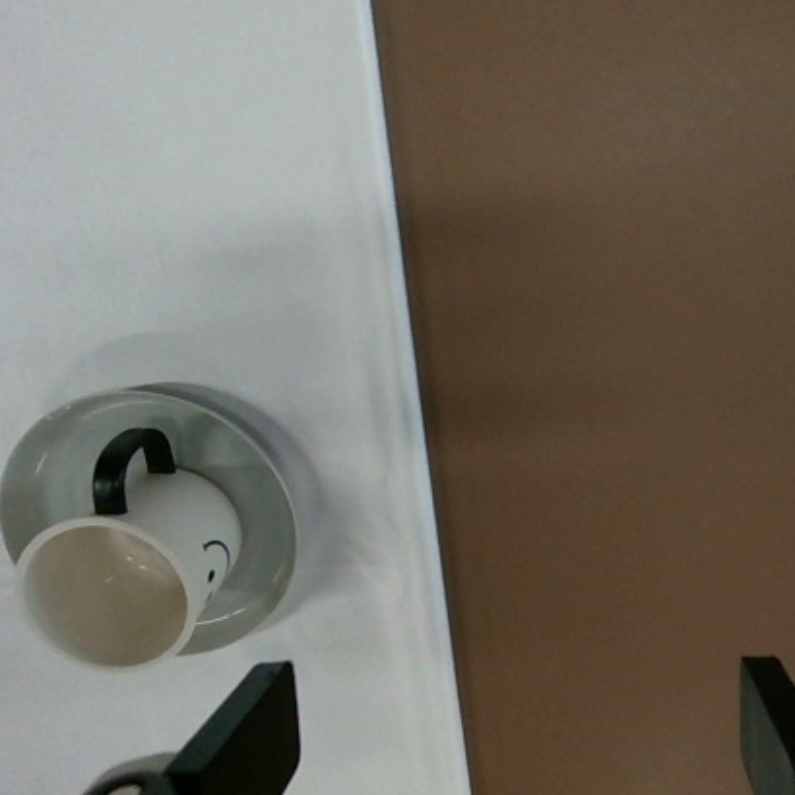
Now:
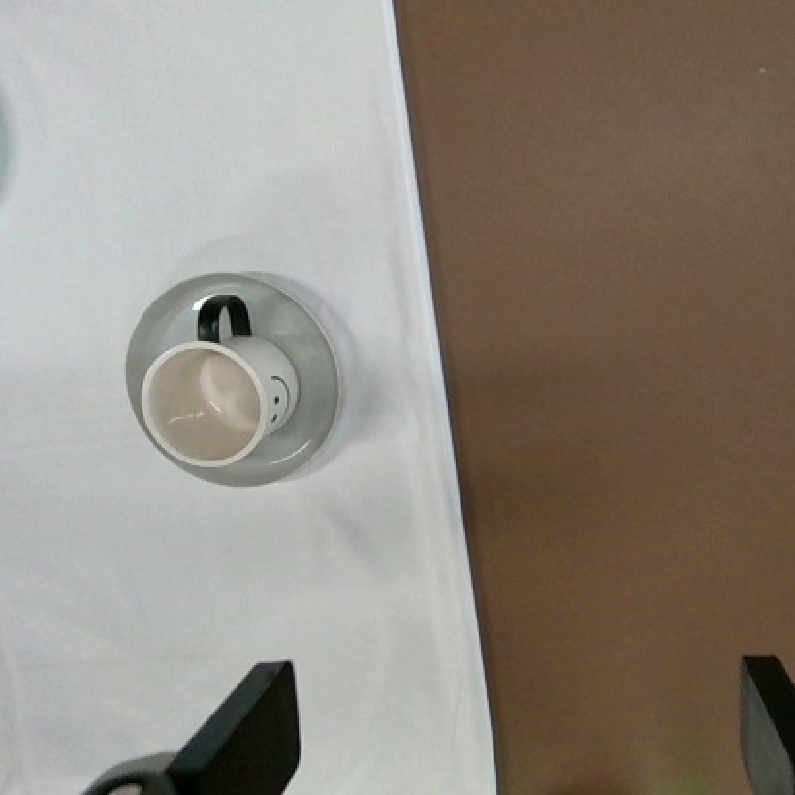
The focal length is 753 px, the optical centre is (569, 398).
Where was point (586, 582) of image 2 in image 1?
[609, 755]
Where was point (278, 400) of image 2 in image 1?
[212, 574]
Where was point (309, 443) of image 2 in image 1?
[259, 600]
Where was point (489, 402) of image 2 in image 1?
[495, 551]
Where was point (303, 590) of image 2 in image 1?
hidden
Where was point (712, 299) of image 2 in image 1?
[789, 433]
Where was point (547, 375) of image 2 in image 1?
[571, 520]
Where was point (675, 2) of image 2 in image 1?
[771, 38]
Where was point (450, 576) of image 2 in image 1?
[441, 749]
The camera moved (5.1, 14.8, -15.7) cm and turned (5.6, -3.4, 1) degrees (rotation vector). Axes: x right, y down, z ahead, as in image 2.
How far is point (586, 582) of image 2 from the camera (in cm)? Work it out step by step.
Match in image 1: (609, 755)
Lens distortion: small
Corrected for the turn = (609, 755) rotated by (-5.6, 3.4, -1) degrees = (665, 851)
Shift in y = 851 − 582 = 269 px
Pixels from centre = 851 − 398 = 453 px
Depth = (focal length × move down − pixels from centre × move ahead) ÷ shift = (753 × 14.8 − 453 × (-15.7)) ÷ 269 = (11144.4 − (-7112.1)) ÷ 269 = 18256.5 ÷ 269 = 67.9 cm
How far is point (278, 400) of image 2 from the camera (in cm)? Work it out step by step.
Match in image 1: (212, 574)
Lens distortion: small
Corrected for the turn = (212, 574) rotated by (-5.6, 3.4, -1) degrees = (260, 654)
Shift in y = 654 − 400 = 254 px
Pixels from centre = 654 − 398 = 256 px
Depth = (focal length × move down − pixels from centre × move ahead) ÷ shift = (753 × 14.8 − 256 × (-15.7)) ÷ 254 = (11144.4 − (-4019.2)) ÷ 254 = 15163.6 ÷ 254 = 59.7 cm
